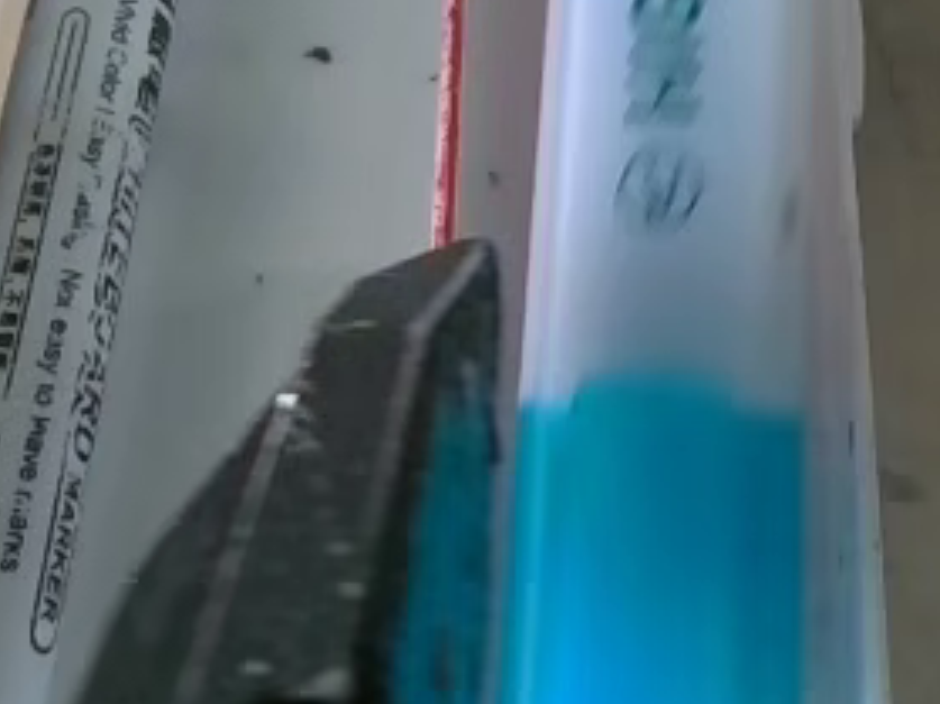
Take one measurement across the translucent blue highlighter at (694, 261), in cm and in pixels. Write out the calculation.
Actual size ~ 2.2 cm
Endpoints: (533, 250), (802, 269)
Size in the image = sqrt((802 - 533)**2 + (269 - 250)**2) = 270 px
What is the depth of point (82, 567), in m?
0.12
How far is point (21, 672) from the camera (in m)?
0.11
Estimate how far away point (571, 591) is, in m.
0.10
